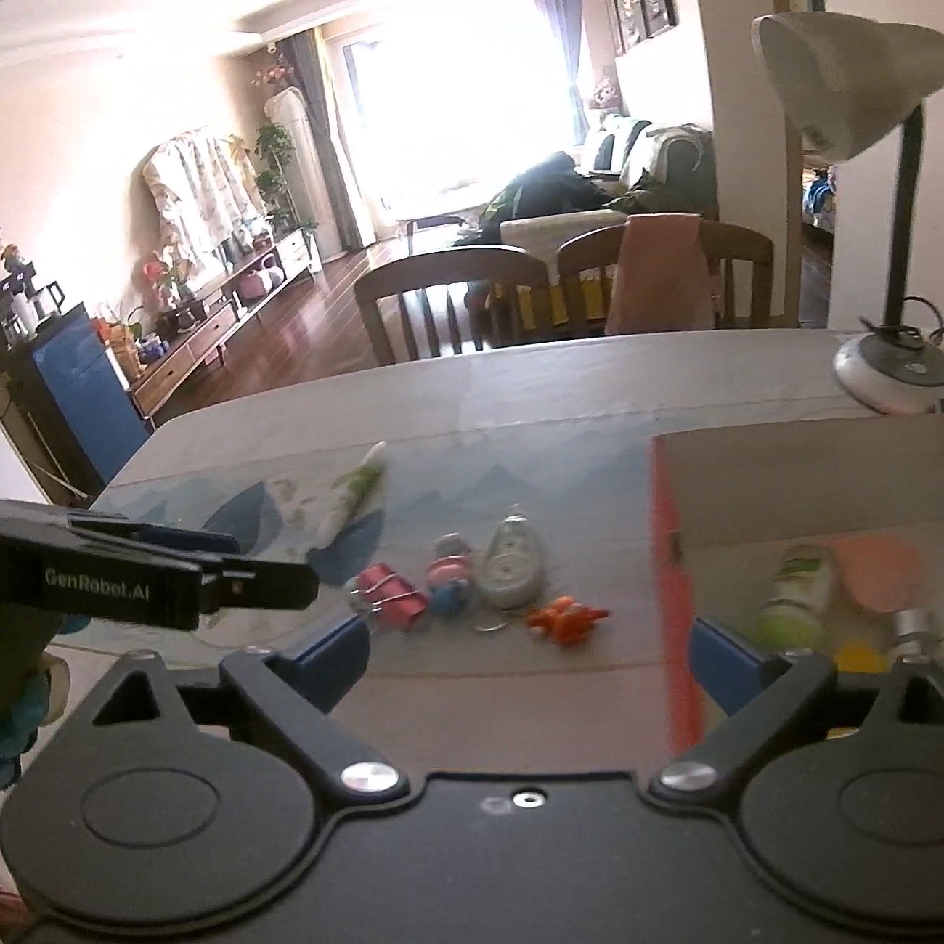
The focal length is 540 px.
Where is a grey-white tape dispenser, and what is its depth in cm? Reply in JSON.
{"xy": [514, 566], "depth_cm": 39.5}
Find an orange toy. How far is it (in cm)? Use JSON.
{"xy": [565, 621], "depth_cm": 35.4}
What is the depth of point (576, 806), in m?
0.05
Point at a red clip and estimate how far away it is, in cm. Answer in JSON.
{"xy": [391, 599], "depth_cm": 37.1}
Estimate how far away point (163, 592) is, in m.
0.12
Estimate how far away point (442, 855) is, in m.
0.04
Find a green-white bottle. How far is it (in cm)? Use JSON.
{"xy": [797, 588], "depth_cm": 30.2}
